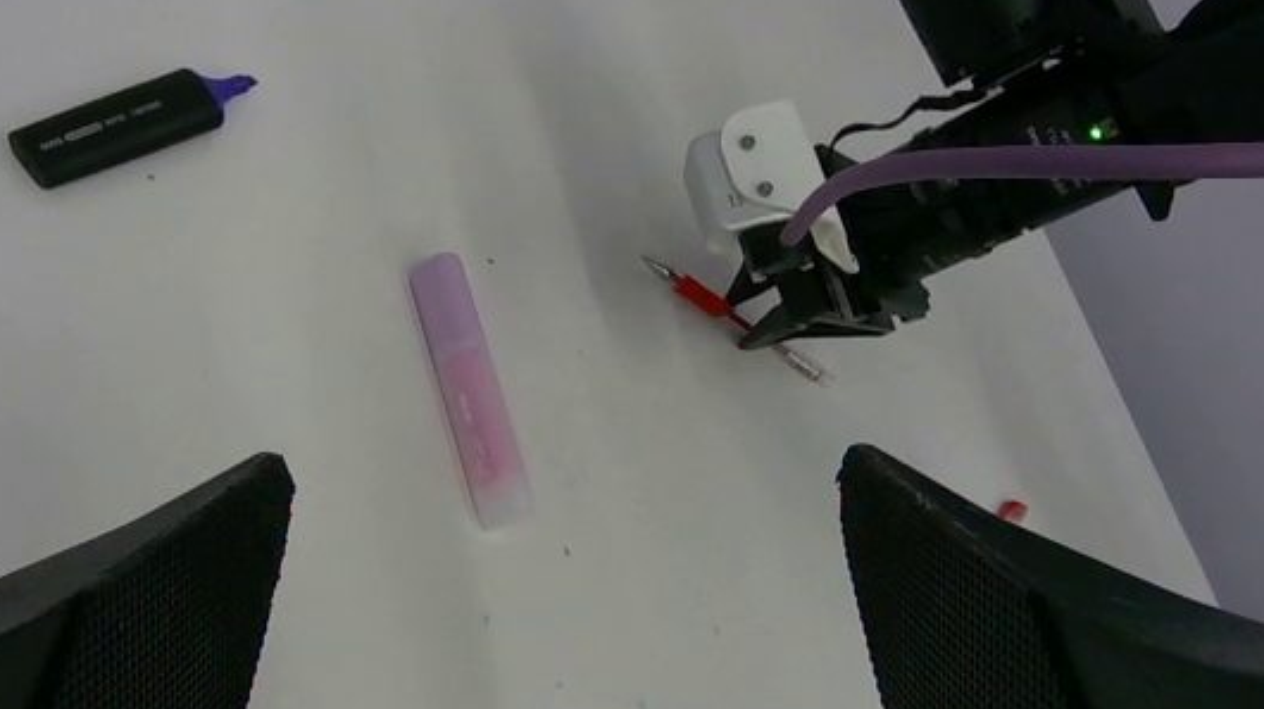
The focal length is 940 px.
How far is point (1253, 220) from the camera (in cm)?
72.1
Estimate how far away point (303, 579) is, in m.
0.325
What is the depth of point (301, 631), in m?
0.317
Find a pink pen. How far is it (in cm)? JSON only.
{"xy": [441, 289], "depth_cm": 39.2}
